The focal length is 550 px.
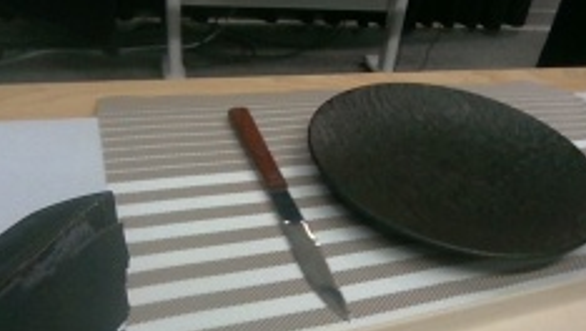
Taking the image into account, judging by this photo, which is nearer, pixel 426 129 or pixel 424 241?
pixel 424 241

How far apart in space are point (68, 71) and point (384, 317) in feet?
5.822

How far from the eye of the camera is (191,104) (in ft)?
1.443

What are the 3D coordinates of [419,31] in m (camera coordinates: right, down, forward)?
(0.585, -0.615, 2.500)

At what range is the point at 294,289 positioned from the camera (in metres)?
0.283

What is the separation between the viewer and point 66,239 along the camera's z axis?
3.08 inches

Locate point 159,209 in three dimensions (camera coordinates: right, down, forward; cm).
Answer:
(-7.8, 2.6, 32.7)

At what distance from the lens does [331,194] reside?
354 millimetres

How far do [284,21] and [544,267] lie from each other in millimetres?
2110

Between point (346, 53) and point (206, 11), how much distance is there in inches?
22.30

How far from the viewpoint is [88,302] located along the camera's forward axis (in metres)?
0.082

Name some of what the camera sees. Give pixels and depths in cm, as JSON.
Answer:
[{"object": "knife", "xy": [289, 206], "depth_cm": 33.2}]

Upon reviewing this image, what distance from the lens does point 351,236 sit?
1.050 ft

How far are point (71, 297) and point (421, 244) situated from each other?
10.58 inches

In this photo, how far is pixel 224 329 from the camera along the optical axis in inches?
10.16

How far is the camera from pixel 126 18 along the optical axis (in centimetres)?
207.6

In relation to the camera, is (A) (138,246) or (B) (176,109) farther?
(B) (176,109)

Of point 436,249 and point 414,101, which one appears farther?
point 414,101
